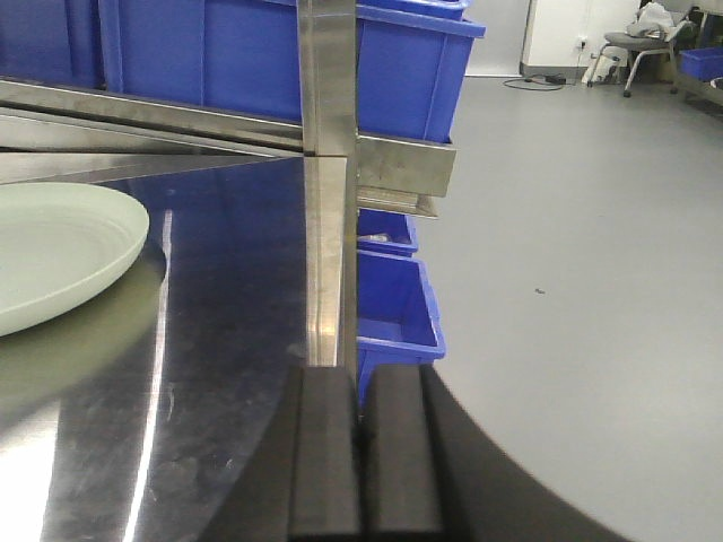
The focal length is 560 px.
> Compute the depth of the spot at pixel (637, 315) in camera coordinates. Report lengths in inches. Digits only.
68.4
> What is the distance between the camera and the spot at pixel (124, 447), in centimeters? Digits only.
27.2
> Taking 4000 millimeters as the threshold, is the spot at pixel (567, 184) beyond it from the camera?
no
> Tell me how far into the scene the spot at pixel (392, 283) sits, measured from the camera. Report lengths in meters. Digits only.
1.511
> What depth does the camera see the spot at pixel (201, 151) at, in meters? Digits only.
0.688
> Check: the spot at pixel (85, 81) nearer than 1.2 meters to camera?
yes
